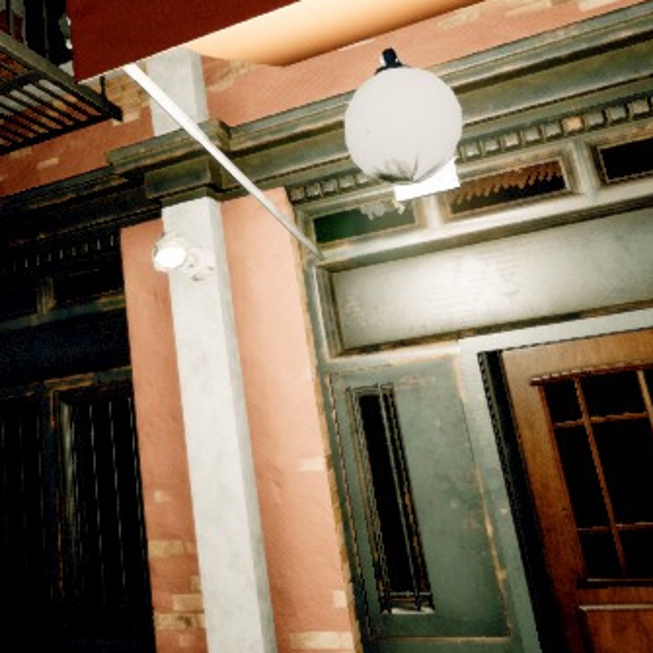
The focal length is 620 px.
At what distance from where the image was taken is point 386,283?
3.39 m

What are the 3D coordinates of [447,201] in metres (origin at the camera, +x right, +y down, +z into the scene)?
(0.62, -0.66, 3.28)

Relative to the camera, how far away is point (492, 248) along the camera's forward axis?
3.26 meters

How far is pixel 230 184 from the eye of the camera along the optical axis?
3.38m

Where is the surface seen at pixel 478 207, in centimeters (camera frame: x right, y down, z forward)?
(76, -63, 326)

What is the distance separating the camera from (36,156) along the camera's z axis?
3832 mm

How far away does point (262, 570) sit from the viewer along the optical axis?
322 cm

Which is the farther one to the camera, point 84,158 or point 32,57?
point 84,158

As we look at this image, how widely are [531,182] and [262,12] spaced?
2237 millimetres

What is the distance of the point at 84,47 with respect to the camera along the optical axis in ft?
4.59

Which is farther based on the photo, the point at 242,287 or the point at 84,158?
the point at 84,158

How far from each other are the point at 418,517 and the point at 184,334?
1483 millimetres

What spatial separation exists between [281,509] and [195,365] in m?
0.84

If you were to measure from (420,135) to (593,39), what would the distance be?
70.1 inches

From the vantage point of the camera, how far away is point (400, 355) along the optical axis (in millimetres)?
3278

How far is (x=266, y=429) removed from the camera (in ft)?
10.9

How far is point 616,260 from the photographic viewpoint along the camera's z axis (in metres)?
3.10

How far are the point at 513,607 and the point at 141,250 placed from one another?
2597mm

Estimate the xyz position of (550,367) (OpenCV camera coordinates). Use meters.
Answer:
(1.38, 0.23, 4.17)

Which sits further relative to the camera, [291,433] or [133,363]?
[133,363]

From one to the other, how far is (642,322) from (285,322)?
1.65 m
